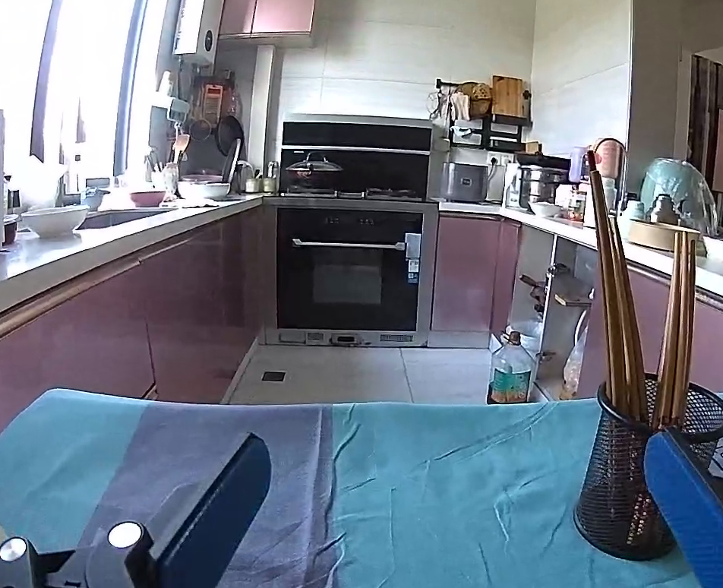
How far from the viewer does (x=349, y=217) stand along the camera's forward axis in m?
2.434

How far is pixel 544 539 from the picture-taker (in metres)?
0.260

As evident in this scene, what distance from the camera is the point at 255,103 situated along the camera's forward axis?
2.767 m

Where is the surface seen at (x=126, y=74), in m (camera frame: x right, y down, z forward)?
(-1.268, -1.102, 2.005)

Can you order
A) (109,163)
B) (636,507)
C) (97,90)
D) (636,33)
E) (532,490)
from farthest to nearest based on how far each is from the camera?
(109,163) → (97,90) → (636,33) → (532,490) → (636,507)

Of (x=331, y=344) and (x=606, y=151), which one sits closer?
(x=606, y=151)

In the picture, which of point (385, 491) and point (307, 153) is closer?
point (385, 491)

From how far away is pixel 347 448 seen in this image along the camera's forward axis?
36.5 centimetres

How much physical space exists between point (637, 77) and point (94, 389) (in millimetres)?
2112

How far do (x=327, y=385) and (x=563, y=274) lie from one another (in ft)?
3.768

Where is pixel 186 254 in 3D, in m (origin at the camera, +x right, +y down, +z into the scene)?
(-0.547, -0.122, 1.379)

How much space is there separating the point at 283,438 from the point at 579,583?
9.82 inches

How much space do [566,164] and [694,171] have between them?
2.230 feet

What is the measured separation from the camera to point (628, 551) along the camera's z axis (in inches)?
9.01

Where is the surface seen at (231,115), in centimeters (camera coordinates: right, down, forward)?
(-86.5, -111.0, 275.5)

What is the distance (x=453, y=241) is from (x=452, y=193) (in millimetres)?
284

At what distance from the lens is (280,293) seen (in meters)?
2.522

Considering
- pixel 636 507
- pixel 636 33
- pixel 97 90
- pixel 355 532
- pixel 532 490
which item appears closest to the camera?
pixel 636 507

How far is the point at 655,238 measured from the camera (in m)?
1.071

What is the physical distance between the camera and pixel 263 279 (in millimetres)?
2489

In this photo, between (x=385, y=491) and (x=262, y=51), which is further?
(x=262, y=51)

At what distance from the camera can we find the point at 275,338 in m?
2.576

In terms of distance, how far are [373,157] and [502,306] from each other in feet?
3.856
